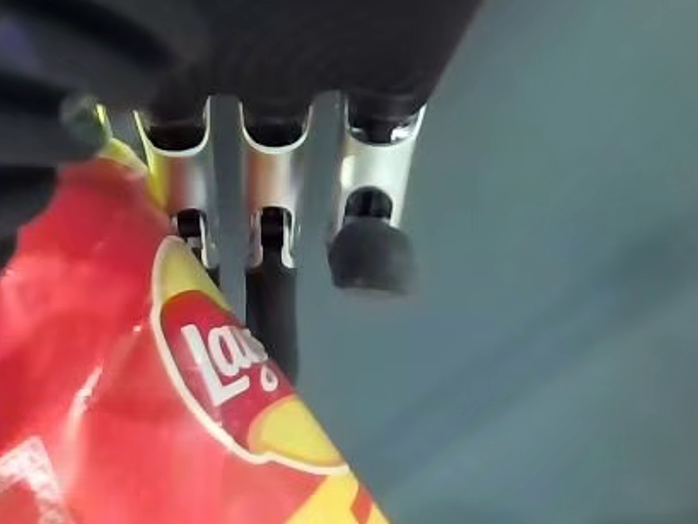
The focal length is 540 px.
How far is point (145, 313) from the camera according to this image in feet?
0.30

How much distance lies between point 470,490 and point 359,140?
1.255ft

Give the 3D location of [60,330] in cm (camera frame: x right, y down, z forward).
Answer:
(-5.2, 1.2, 9.0)

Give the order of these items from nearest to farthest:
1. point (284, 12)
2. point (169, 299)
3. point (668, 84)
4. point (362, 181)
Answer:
point (284, 12), point (169, 299), point (362, 181), point (668, 84)

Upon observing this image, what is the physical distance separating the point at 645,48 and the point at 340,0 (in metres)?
0.37

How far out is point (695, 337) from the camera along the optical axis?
1.278 ft

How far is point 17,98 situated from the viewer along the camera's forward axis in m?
0.05

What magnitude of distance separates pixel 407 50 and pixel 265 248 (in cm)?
7.1

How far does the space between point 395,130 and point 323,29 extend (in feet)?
0.13

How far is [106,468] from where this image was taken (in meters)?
0.08

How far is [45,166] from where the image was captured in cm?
5.9

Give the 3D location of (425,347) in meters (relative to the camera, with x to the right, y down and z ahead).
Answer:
(0.056, 0.065, 0.424)

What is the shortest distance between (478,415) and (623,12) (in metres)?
0.28

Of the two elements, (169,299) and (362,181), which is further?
(362,181)

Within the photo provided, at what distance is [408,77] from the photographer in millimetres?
88

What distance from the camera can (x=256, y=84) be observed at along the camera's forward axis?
0.275 feet

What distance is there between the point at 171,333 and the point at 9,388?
1.17 inches

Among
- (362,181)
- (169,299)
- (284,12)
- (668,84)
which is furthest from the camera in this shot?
(668,84)

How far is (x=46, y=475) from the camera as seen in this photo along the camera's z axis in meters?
0.08

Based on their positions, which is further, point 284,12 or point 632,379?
point 632,379

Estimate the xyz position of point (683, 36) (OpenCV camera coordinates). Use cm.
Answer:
(19.9, -13.6, 37.3)

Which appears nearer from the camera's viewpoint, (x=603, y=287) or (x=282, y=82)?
(x=282, y=82)

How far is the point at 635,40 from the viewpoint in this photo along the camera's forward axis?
378 millimetres
